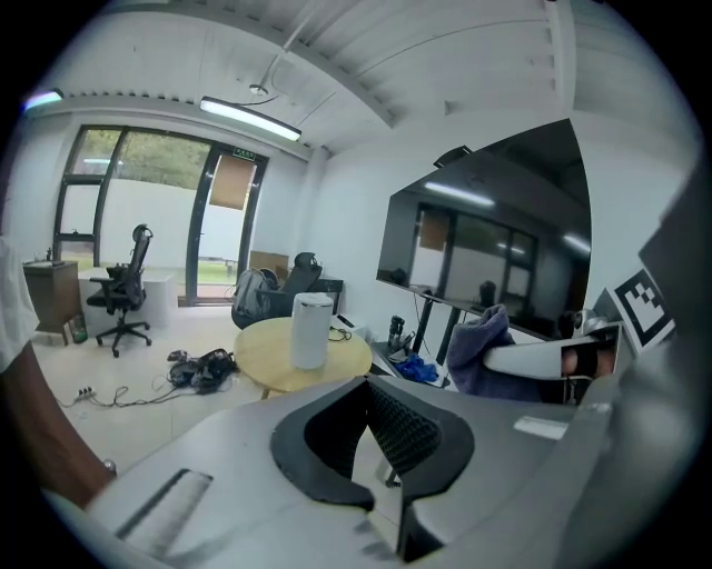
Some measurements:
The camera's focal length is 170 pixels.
Which is nearer to us in this shot, the spot at (375,219) or the spot at (346,241)? Tell me briefly.
The spot at (375,219) is nearer the lens.

Which is nearer to us in this shot, the spot at (375,139) or the spot at (210,237)? Tell me briefly.
The spot at (375,139) is nearer the lens.

Which is nearer to us in this shot, the spot at (248,335) or the spot at (332,290)? Tell me briefly.
The spot at (248,335) is nearer the lens.

How long would a straight line from the spot at (210,237) to the spot at (346,241) be? Tell me briefly.
Straight line: 211 centimeters.

Where along the depth axis is the spot at (347,157), counting from the camera? Tell me briefly.
Its depth is about 200 centimeters.

Next, the distance between the spot at (347,157) and the spot at (375,139). Tell me briefly.
Roughly 50 centimeters.

